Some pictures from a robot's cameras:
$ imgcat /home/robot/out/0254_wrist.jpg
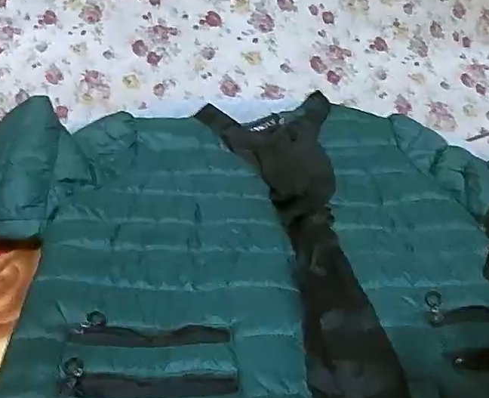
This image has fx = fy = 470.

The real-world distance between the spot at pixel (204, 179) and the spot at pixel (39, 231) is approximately 18.1 cm.
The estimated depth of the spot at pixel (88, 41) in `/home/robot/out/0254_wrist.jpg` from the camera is 64.6 cm.
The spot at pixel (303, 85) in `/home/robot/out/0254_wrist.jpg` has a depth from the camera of 66.0 cm.
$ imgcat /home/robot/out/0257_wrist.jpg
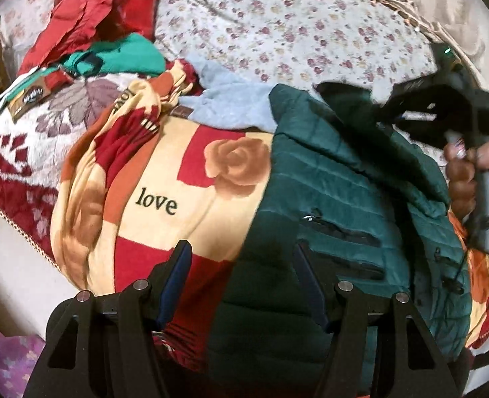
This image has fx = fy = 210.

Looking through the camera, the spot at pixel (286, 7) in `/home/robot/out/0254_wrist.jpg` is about 65.8 cm away.
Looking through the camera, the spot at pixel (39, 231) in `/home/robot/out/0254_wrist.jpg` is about 39.9 cm away.
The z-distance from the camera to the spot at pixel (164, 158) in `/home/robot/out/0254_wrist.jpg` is 52.8 cm.
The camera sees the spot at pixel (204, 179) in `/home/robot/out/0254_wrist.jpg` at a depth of 49.7 cm.
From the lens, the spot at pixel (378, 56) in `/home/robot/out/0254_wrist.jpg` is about 68.1 cm away.
